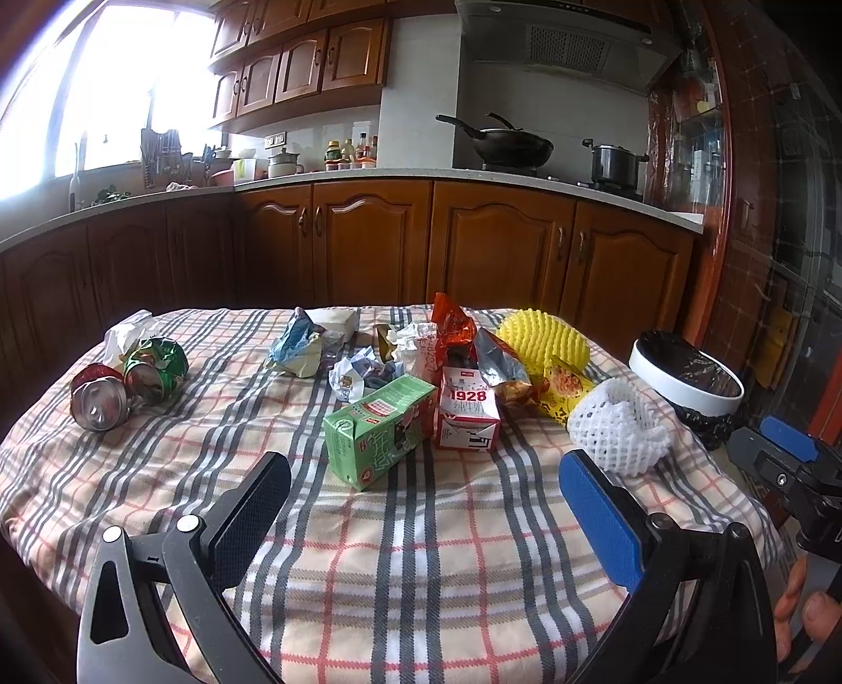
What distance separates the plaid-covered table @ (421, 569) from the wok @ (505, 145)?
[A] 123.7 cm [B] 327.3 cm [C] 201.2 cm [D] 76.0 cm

A

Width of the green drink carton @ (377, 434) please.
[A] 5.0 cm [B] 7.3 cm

A

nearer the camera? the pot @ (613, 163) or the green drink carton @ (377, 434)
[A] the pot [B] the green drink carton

B

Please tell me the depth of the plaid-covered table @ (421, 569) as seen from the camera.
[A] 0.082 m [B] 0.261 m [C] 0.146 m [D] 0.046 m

C

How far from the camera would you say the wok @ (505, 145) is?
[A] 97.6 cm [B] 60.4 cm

A

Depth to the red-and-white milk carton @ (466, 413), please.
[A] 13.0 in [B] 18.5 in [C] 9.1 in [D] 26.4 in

C

